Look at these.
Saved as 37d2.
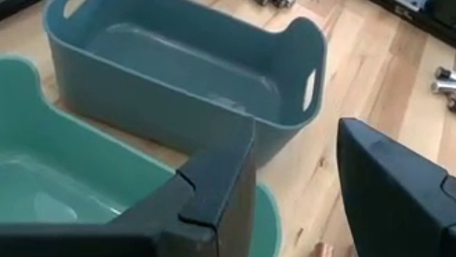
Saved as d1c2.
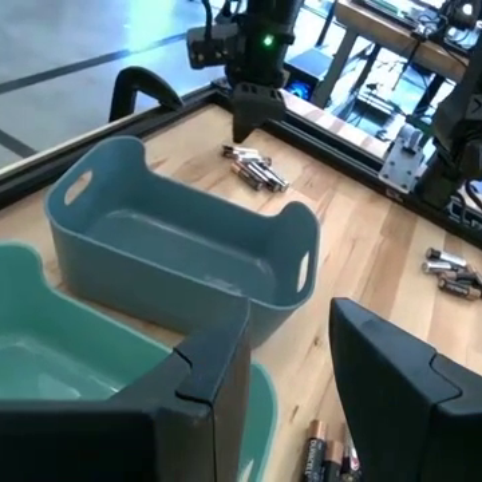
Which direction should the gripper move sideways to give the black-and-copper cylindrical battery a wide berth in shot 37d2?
Left
